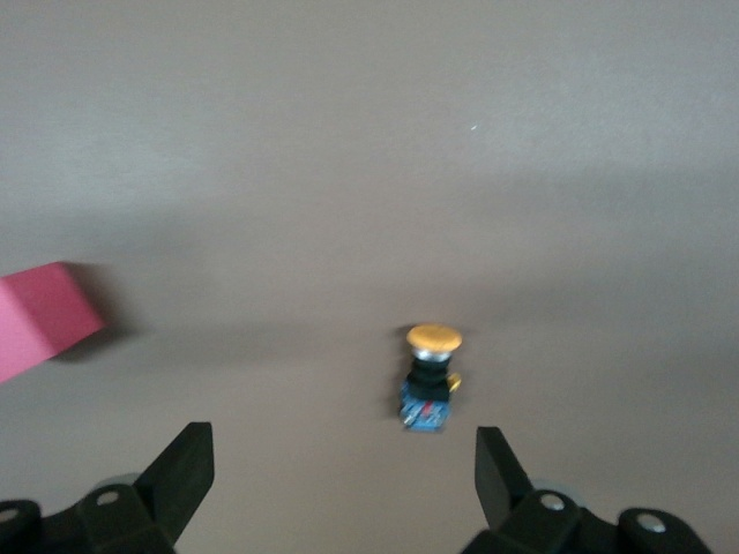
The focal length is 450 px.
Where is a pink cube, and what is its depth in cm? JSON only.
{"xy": [42, 319], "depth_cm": 29.4}
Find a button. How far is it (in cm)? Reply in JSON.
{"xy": [430, 391], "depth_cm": 33.2}
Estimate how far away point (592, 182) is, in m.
0.330
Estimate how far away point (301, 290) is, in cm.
34.3
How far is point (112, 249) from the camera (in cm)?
33.0
